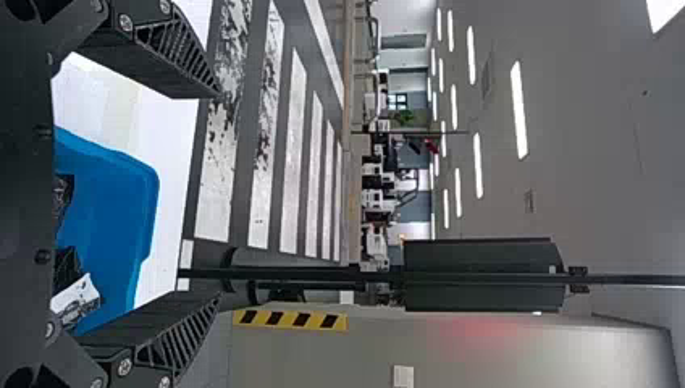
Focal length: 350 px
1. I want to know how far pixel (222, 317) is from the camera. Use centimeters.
Somewhere near 226.7 cm.
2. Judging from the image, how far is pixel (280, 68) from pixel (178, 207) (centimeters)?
Around 308.0 cm, point to point.
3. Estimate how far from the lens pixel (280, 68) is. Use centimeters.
Approximately 343.8 cm.
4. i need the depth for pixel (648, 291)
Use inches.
It's roughly 86.2 in from the lens.
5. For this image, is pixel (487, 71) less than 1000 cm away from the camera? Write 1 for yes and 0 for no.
1
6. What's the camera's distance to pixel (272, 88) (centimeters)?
Pixel (272, 88) sits about 323.7 cm away.
